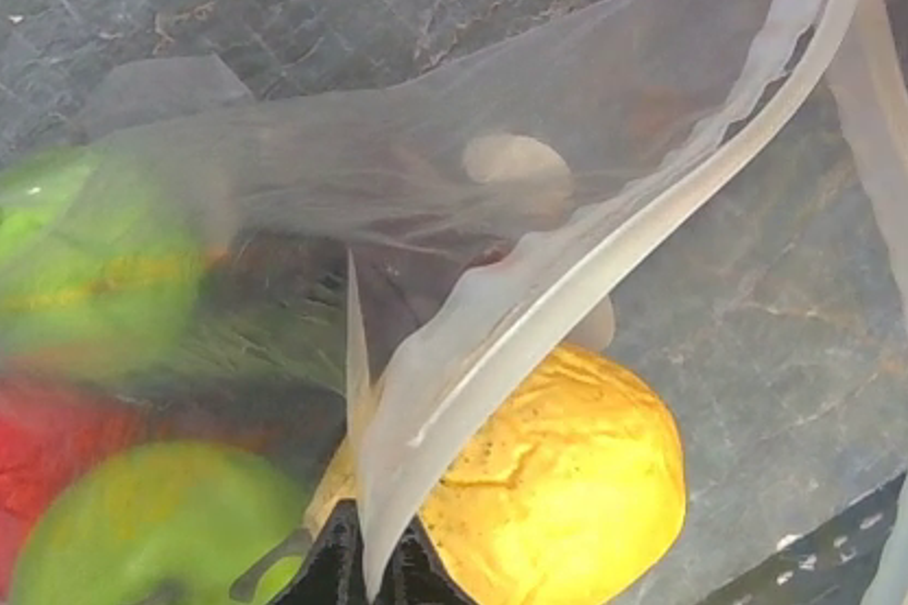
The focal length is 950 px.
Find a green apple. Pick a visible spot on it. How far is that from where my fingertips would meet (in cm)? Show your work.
Where the fingertips would meet: at (373, 520), depth ≈ 14.9 cm
Green apple: at (79, 241), depth ≈ 29.2 cm
Ahead = object depth − fingertip depth = 29.2 − 14.9 = 14.3 cm
Right of the fingertips ≈ -9.3 cm
Down from the fingertips ≈ -6.8 cm
Total distance = √(ahead² + right² + down²) = √(14.3² + (-9.3)² + (-6.8)²) = 18.4 cm
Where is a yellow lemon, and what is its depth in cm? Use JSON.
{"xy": [553, 509], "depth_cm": 19.1}
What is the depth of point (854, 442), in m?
0.379
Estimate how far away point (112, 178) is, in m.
0.300
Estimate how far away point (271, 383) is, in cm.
29.9
